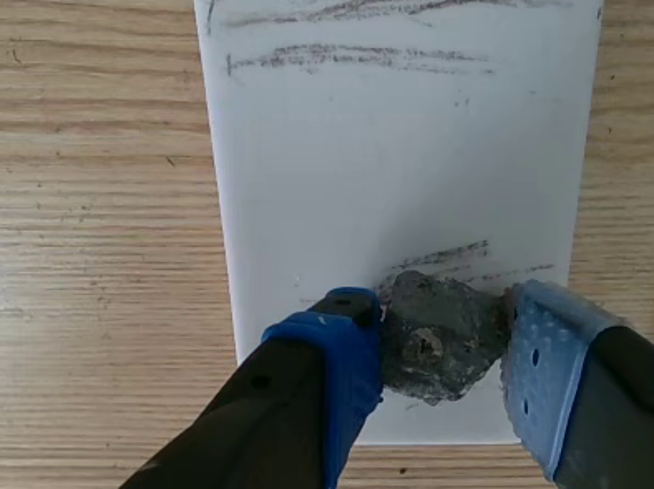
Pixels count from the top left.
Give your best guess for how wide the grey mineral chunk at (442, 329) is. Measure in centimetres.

2.4

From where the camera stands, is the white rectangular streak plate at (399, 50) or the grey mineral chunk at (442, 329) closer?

white rectangular streak plate

